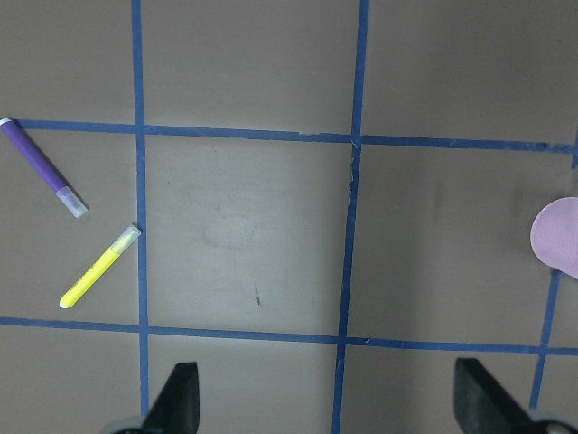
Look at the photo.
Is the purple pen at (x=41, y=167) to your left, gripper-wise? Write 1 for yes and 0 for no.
1
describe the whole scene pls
A flat grey-brown surface is marked with a grid of blue lines. Two pen-like sticks, one purple and one yellow, lie on the left, and a pink item is partly in view on the right. Dark gripper parts show at the bottom edge.
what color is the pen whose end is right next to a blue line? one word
Yellow
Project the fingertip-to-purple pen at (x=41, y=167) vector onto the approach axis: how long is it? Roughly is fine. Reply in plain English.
Approx. 12 inches.
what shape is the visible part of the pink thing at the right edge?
It has a smooth, rounded outline, cut off by the edge of the photo.
